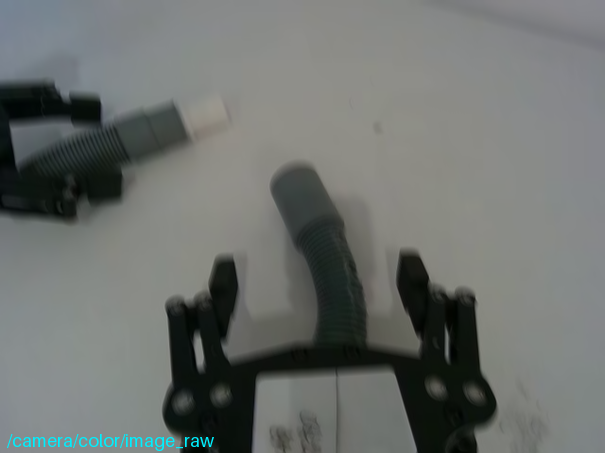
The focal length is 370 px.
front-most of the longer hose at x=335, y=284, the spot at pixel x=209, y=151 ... The longer hose at x=335, y=284
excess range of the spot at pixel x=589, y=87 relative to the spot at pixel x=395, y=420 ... 0.151 m
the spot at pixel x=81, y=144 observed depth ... 0.195 m
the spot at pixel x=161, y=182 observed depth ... 0.211 m
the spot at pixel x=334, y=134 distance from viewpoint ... 0.228 m
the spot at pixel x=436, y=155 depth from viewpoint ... 0.219 m
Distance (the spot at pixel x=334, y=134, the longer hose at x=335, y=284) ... 0.105 m
